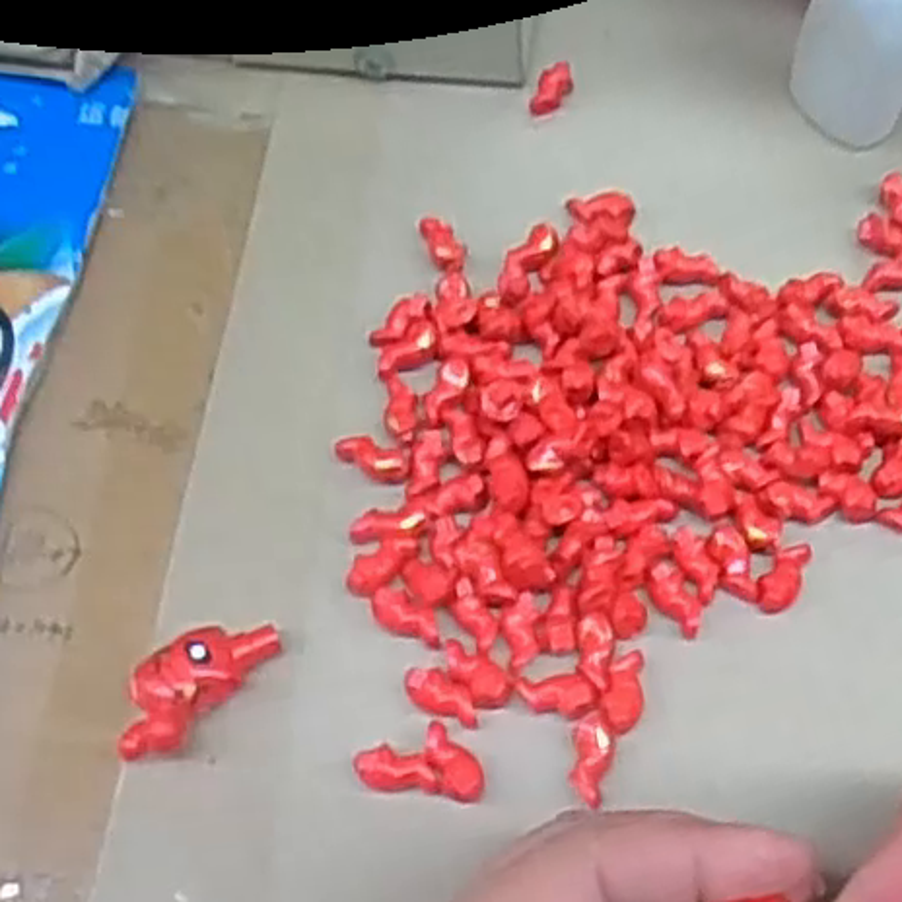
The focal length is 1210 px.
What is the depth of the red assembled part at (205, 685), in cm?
26.5
